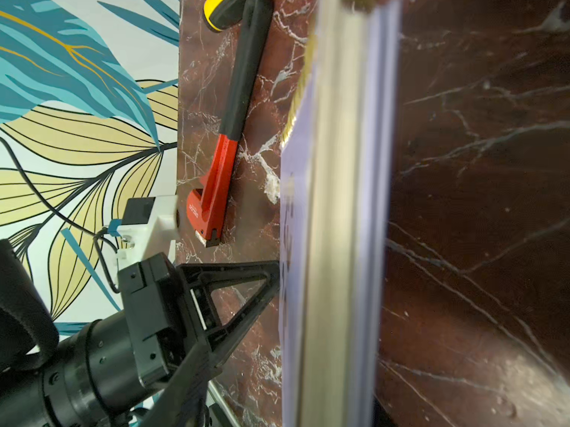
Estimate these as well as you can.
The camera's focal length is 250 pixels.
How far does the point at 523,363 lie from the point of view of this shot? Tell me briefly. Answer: Roughly 110 millimetres.
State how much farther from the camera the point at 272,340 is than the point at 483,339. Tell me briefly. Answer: Around 108 millimetres deeper.
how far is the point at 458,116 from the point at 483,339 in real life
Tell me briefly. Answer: Close to 92 millimetres.
